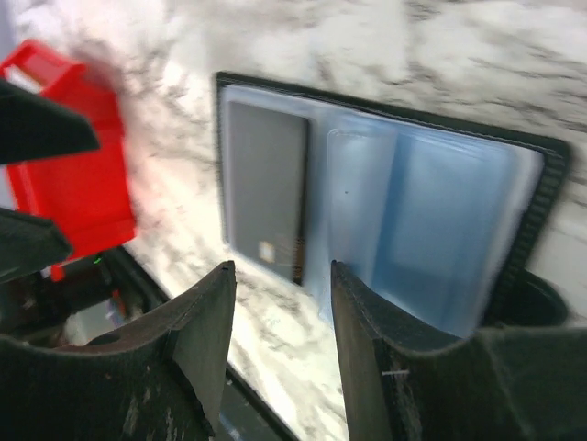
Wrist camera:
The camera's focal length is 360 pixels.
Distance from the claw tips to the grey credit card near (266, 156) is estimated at 55 mm.
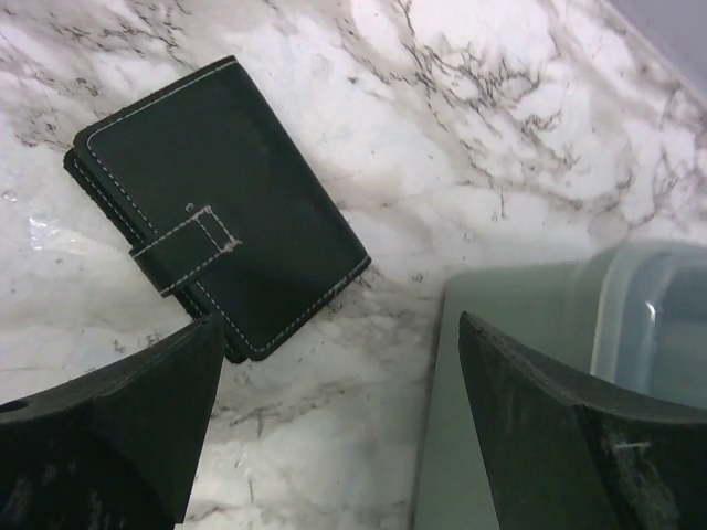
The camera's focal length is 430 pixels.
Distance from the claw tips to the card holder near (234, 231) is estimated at 56 mm.
